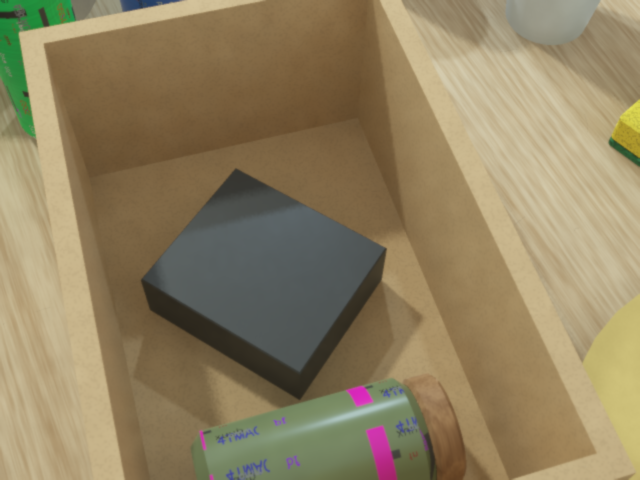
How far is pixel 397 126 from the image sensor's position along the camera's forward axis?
0.495 m

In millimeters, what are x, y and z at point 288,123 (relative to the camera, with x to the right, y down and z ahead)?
(-20, -75, 562)

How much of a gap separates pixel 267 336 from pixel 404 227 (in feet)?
0.412

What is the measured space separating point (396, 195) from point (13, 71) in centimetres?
23.7

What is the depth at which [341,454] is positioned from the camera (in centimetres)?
39.6

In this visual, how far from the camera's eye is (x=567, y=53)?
0.618 meters

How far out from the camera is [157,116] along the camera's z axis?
1.706ft

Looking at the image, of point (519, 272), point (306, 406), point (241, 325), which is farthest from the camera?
point (241, 325)

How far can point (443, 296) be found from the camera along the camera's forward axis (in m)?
0.487

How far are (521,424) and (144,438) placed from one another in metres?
0.194

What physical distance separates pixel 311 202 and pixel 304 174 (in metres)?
0.022

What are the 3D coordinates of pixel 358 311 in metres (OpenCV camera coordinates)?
(0.022, 0.041, 0.497)

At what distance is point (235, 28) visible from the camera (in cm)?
48.0

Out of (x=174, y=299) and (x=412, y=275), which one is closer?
(x=174, y=299)

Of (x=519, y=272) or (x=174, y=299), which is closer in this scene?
(x=519, y=272)

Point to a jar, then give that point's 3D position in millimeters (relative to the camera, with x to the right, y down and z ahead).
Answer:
(342, 438), at (10, 91, 399)

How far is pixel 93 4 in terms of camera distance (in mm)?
633

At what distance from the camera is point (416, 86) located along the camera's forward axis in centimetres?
44.6
